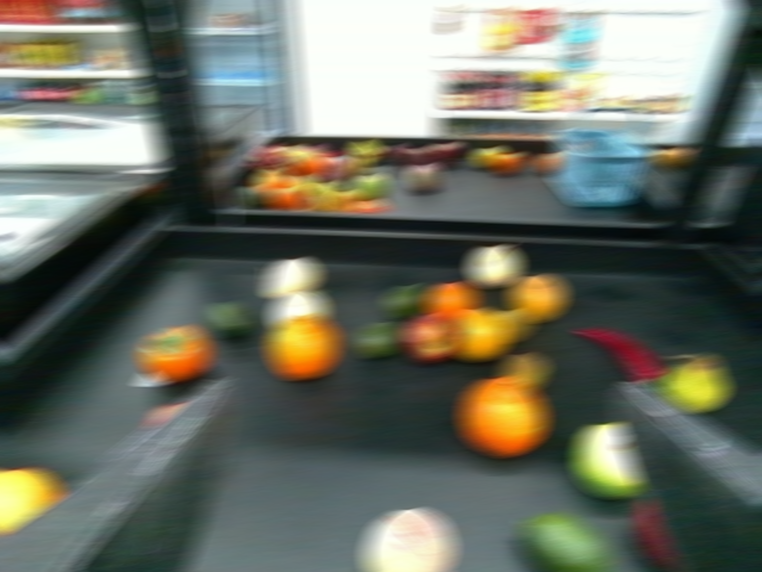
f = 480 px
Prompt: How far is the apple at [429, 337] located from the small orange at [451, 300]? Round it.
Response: Straight line: 10 centimeters.

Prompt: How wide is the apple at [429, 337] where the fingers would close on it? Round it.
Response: My estimate is 8 centimeters.

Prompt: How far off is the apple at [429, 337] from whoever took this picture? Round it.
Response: I'd estimate 74 centimeters.

